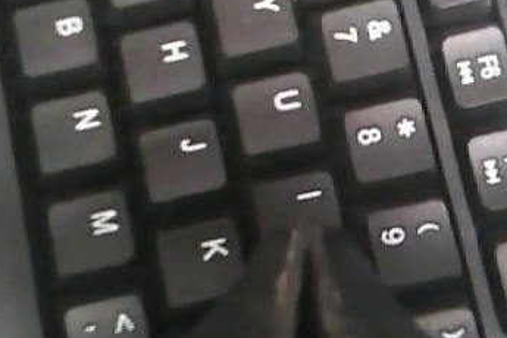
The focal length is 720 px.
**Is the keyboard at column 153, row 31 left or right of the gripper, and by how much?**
2.8 centimeters to the left

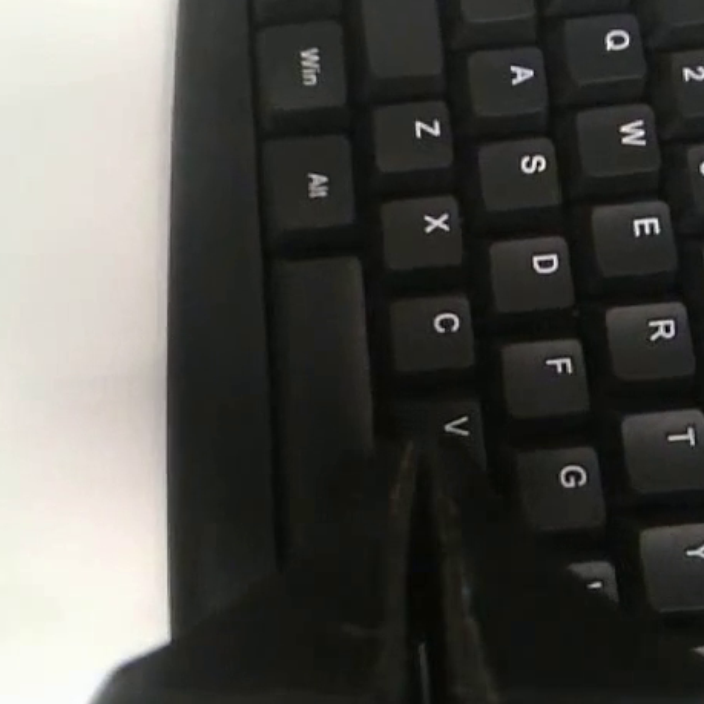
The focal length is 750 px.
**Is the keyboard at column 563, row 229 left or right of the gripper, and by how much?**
2.7 centimeters to the right

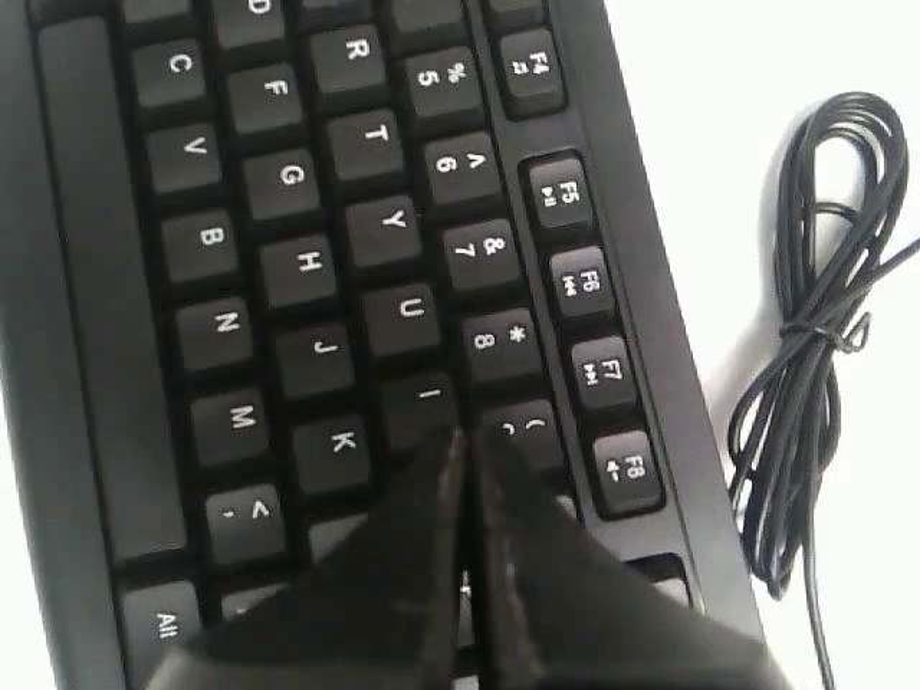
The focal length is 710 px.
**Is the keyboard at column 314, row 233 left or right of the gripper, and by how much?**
3.1 centimeters to the left

